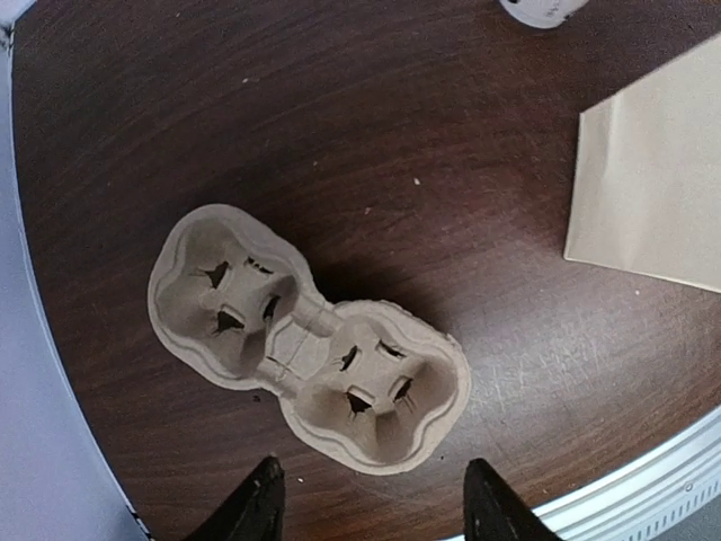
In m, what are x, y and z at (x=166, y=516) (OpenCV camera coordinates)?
(-0.202, 0.233, 0.289)

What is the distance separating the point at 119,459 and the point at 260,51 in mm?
387

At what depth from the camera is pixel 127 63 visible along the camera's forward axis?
254 millimetres

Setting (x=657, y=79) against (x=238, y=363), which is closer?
(x=657, y=79)

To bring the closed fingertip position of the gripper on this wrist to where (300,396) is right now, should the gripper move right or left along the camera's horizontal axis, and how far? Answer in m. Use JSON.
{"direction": "left", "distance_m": 0.046}

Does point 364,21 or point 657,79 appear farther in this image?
point 364,21

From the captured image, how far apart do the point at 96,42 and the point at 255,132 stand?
8.81 inches

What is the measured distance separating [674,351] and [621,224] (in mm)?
176

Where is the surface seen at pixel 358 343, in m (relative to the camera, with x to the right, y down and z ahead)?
(-0.008, 0.042, 0.260)

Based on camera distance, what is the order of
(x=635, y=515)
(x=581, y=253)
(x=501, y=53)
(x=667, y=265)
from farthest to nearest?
(x=635, y=515) → (x=501, y=53) → (x=581, y=253) → (x=667, y=265)

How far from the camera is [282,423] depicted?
0.272m

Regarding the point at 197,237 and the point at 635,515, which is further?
the point at 635,515

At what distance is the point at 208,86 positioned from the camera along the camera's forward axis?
253mm

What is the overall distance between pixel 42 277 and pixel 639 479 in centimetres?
60.4

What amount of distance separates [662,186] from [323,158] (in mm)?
209

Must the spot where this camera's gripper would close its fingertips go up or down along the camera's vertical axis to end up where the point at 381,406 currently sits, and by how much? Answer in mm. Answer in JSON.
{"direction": "down", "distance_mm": 37}

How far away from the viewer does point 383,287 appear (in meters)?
0.259

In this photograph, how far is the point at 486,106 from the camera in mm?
245

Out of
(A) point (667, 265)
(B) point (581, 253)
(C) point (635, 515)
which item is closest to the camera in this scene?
(A) point (667, 265)

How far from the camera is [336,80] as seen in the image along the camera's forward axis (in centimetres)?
24.9

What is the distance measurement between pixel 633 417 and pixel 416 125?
0.297 meters

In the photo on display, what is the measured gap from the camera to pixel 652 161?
143 mm

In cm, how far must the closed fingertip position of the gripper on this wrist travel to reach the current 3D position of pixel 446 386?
14.2

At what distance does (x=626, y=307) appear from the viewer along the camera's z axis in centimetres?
25.0

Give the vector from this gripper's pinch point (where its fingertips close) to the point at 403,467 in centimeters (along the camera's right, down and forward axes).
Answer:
(2.0, 6.5, 12.9)

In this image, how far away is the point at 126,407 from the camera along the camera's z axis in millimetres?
280

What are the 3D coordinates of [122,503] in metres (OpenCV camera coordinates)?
(-0.275, 0.245, 0.309)
